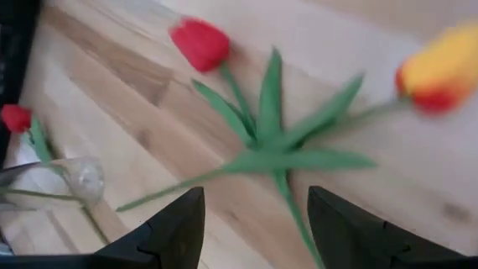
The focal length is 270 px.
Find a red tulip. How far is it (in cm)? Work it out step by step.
Pixel: (200, 41)
Endpoints: (182, 18), (220, 63)
Apparent size = sqrt((220 - 182)**2 + (63 - 18)**2) = 59 px
True size ~ 4.6 cm
Distance = focal length * true size / apparent size = 270 * 4.6 / 59 = 21.1 cm
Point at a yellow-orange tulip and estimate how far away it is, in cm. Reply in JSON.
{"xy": [442, 71], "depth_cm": 12.6}
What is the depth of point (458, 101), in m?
0.13
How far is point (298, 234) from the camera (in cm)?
19.5
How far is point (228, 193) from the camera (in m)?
0.23
